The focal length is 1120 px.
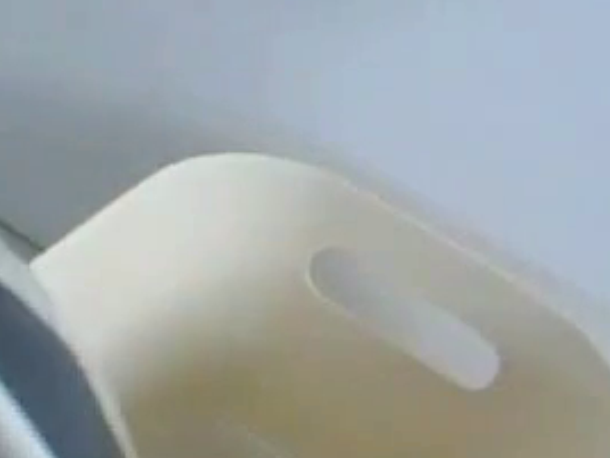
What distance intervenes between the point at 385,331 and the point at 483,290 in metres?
0.05

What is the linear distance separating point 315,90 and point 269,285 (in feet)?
0.24

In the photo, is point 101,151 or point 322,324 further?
point 101,151

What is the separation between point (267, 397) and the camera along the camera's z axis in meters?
0.45

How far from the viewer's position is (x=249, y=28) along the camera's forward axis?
0.40 m

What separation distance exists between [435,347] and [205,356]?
87 millimetres

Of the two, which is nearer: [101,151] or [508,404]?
[508,404]

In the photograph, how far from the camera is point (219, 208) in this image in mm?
393

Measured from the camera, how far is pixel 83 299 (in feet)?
1.18

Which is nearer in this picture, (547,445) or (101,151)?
(547,445)

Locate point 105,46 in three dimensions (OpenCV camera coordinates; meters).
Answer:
(-0.078, -0.072, 0.438)

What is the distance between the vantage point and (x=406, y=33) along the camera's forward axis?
1.193 feet

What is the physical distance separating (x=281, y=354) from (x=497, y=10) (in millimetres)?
155

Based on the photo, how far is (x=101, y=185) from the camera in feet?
1.59

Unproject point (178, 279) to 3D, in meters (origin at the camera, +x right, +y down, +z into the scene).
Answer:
(-0.045, 0.018, 0.402)

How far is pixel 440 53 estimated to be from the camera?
0.36 metres

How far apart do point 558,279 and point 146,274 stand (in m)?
0.14

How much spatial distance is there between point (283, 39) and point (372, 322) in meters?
0.11

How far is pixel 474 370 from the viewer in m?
0.41

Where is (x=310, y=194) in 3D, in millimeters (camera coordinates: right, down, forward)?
(2, -12, 391)

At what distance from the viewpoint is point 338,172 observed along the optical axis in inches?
16.23
